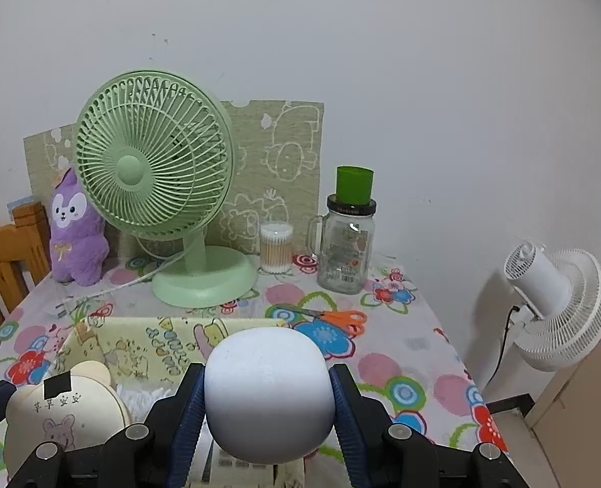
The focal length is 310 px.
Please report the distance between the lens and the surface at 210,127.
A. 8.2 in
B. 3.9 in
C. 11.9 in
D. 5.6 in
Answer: C
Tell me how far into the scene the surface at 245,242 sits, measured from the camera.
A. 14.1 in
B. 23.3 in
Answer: B
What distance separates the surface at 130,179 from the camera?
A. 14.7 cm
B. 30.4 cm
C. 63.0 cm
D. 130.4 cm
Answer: B
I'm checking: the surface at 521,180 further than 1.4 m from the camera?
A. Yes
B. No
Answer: B
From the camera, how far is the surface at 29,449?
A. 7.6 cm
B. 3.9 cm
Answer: A
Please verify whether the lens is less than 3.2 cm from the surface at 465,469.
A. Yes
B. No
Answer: B
